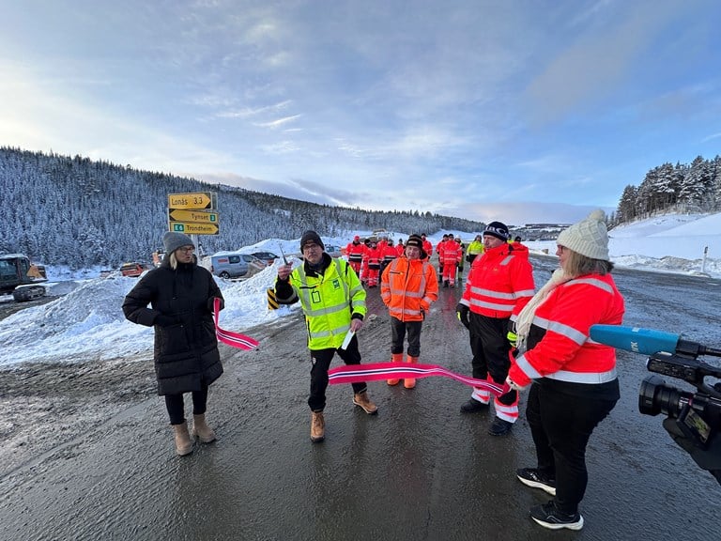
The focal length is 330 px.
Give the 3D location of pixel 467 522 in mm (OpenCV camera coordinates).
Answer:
(739, 1748, 2273)

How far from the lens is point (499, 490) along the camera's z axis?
2.57 metres

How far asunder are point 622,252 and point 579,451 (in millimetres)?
37084

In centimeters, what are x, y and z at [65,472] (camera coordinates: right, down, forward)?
(-260, 178, 288)

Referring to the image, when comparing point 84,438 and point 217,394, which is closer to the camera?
point 84,438

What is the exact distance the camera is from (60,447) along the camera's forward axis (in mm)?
3262

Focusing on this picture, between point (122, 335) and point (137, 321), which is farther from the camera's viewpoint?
point (122, 335)

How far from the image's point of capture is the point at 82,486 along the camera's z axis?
271 cm

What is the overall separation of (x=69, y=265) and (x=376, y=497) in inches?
2293

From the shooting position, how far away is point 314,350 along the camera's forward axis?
3367mm

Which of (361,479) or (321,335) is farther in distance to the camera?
(321,335)

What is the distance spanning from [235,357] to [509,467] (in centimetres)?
438

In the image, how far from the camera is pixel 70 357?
19.1ft

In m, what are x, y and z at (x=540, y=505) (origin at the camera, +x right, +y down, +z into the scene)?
(1.28, 1.68, 2.34)

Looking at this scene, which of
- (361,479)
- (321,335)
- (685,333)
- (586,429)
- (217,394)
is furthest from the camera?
(685,333)

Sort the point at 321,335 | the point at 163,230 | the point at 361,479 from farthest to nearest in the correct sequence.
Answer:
the point at 163,230 > the point at 321,335 > the point at 361,479

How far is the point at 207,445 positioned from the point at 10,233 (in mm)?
67495

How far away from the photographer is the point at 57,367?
17.6ft

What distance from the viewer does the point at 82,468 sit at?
294 centimetres

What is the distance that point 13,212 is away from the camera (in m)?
55.1

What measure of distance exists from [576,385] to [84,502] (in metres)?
3.66

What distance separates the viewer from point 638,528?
87.9 inches

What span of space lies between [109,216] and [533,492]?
89047 mm
